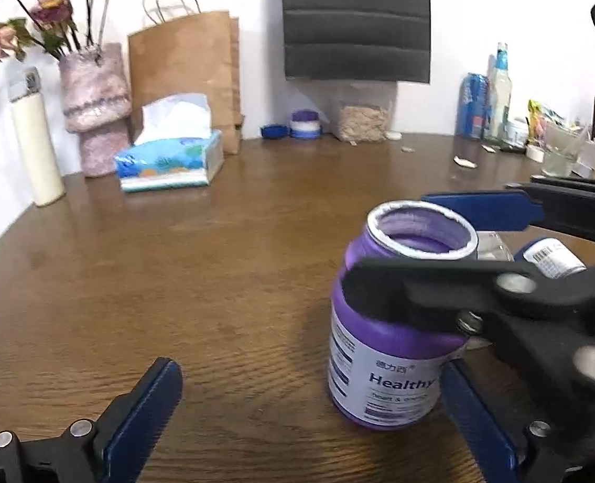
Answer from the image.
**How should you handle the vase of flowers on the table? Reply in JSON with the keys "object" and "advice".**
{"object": "vase of flowers", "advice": "Grip the body of the vase gently, keep it upright, and avoid knocking the flower stems."}

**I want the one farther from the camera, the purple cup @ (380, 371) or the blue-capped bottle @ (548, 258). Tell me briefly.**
It's the blue-capped bottle.

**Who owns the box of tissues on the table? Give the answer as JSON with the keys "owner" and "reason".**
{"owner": null, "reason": "I can't tell who owns the tissue box from a photo."}

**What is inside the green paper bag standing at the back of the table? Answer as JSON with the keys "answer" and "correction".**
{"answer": null, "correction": "The paper bag at the back is brown, not green, and its contents can't be seen."}

